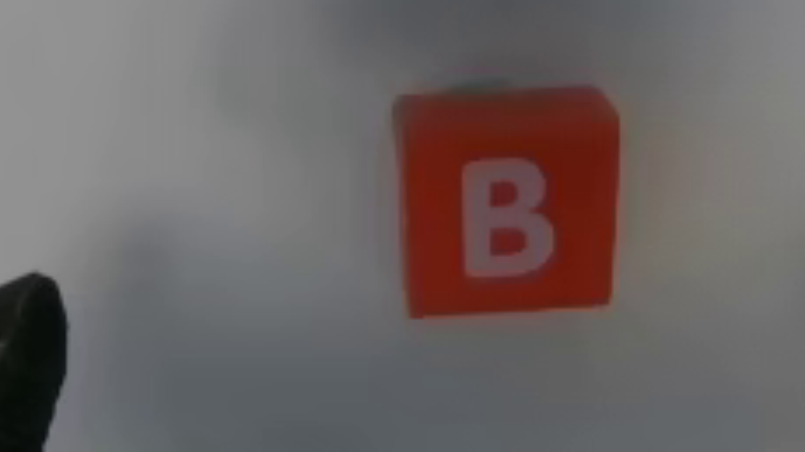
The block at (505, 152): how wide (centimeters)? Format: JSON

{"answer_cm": 2.9}

